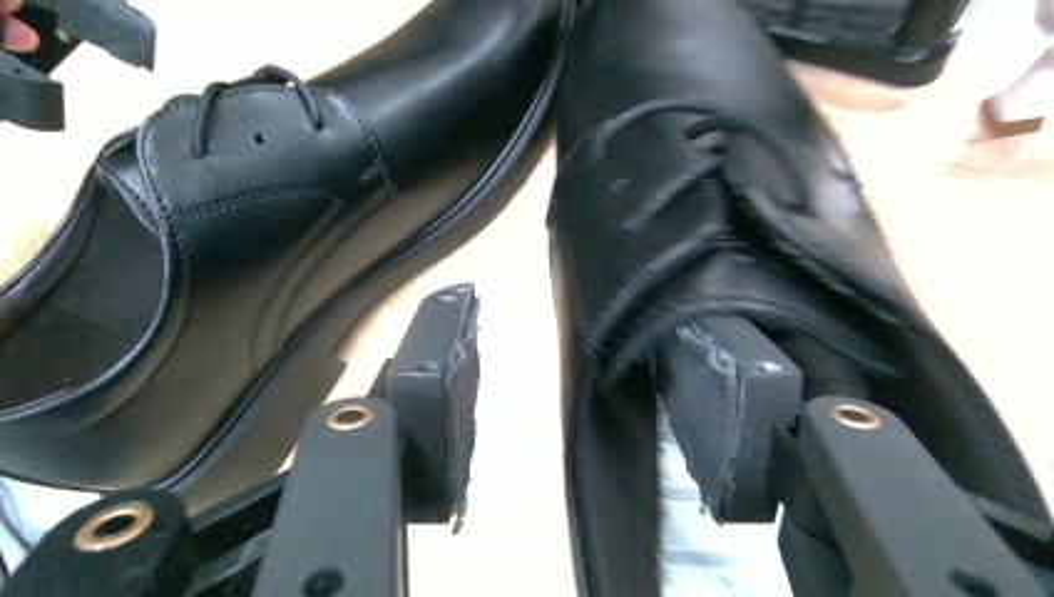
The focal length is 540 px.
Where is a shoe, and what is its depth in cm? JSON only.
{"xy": [292, 190], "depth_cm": 17.1}
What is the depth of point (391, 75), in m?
0.200
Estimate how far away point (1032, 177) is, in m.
0.179
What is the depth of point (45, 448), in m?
0.156
